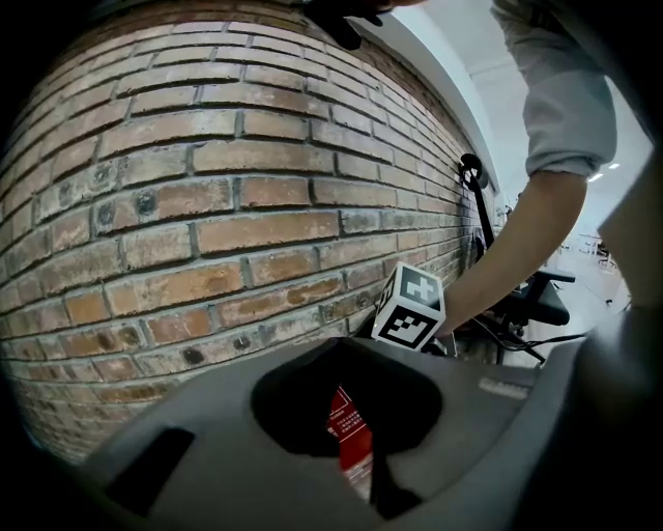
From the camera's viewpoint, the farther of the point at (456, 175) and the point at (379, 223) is the point at (456, 175).
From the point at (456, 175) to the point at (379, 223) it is 71.1 centimeters.
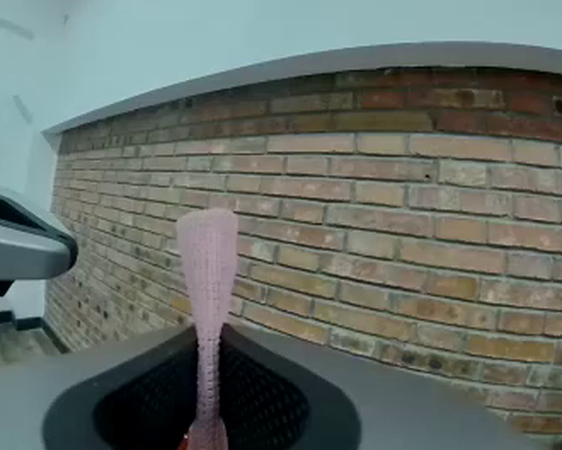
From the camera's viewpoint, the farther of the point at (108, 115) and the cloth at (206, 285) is the point at (108, 115).
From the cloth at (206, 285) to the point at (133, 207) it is 100.2 centimeters.
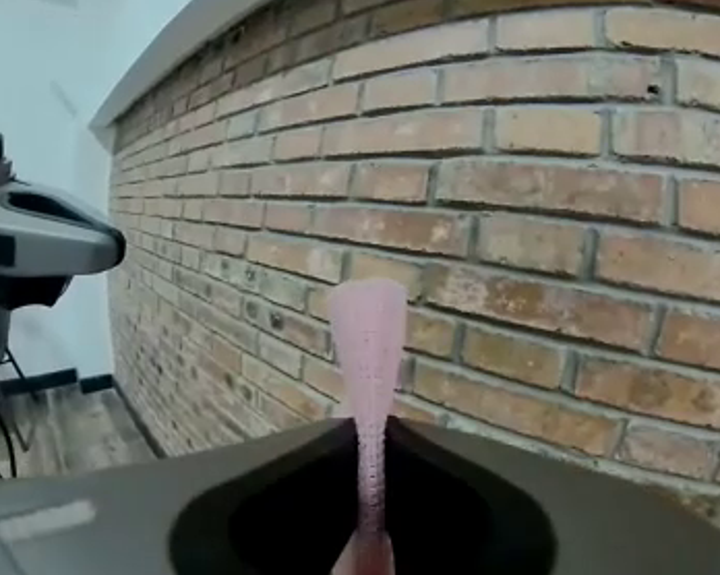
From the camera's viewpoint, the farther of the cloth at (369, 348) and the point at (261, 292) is the point at (261, 292).
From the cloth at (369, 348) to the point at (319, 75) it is 47.9 centimeters.
